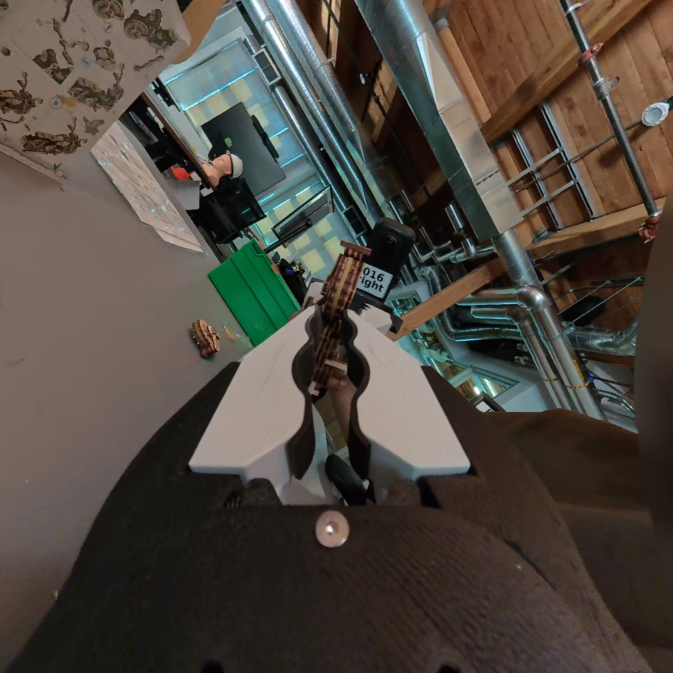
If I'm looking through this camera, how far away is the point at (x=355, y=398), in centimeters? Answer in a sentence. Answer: Seen from the camera, the point at (x=355, y=398) lies at a depth of 8.6 centimeters.
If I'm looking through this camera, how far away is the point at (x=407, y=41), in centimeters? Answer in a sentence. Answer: Seen from the camera, the point at (x=407, y=41) lies at a depth of 226.0 centimeters.
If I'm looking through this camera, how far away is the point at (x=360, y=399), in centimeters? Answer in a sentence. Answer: Seen from the camera, the point at (x=360, y=399) lies at a depth of 8.2 centimeters.
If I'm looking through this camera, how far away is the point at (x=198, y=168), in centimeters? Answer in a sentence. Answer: Seen from the camera, the point at (x=198, y=168) lies at a depth of 249.7 centimeters.
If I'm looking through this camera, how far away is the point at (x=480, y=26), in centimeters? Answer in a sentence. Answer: Seen from the camera, the point at (x=480, y=26) lies at a depth of 248.8 centimeters.
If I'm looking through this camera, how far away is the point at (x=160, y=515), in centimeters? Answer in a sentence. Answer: Seen from the camera, the point at (x=160, y=515) lies at a depth of 5.6 centimeters.
